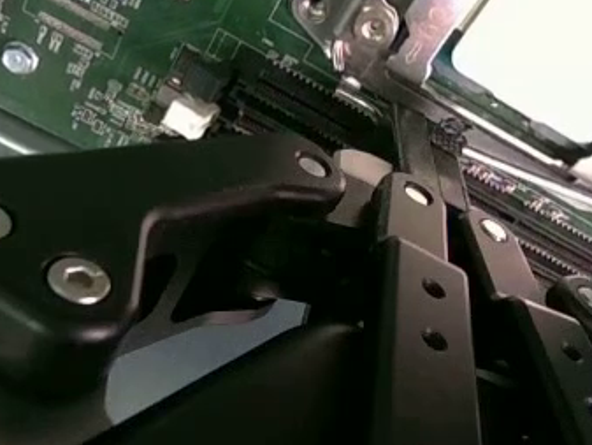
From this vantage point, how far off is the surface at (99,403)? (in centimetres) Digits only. 7.4
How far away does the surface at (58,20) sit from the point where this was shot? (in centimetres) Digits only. 15.7
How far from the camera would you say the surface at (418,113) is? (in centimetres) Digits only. 15.3
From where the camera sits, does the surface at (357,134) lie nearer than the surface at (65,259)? No.
